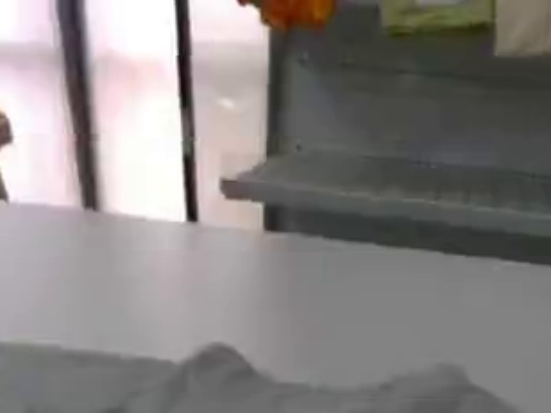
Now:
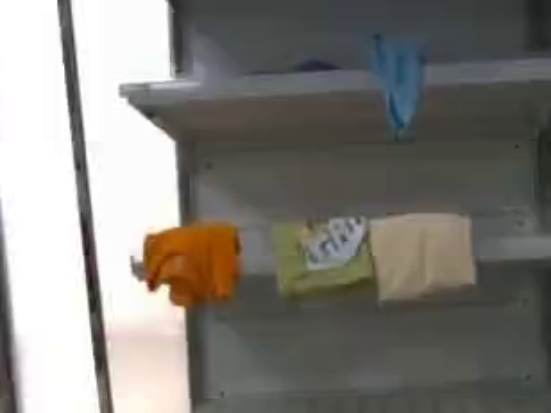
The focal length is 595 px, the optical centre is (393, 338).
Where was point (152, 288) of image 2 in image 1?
[242, 4]
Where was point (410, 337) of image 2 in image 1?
[507, 115]
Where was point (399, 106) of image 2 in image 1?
out of view
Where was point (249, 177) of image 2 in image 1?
out of view
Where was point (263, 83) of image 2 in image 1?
out of view
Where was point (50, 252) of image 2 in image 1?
out of view
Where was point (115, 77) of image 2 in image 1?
out of view
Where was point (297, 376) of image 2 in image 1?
[379, 140]
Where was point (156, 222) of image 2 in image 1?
out of view
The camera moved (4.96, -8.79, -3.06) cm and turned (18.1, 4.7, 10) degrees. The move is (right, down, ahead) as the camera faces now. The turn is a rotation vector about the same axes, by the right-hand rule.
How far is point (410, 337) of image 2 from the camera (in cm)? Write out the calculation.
Match in image 1: (507, 115)
Lens distortion: small
With the camera's turn undone = (507, 115) rotated by (-18.1, -4.7, -10) degrees = (430, 302)
Disparity in y = 302 − 337 = -35 px
Pixels from centre = 302 − 338 = -36 px
Depth = (focal length × move down − pixels from centre × move ahead) / disparity = (595 × (-8.79) − (-36) × (-3.06)) / (-35) = (-5230.05 − 110.16) / (-35) = -5340.21 / (-35) = 152.6 cm
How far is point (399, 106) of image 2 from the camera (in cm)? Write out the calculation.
Match in image 1: out of view, so can't triangulate
Depth by eye ≈ 112.7 cm
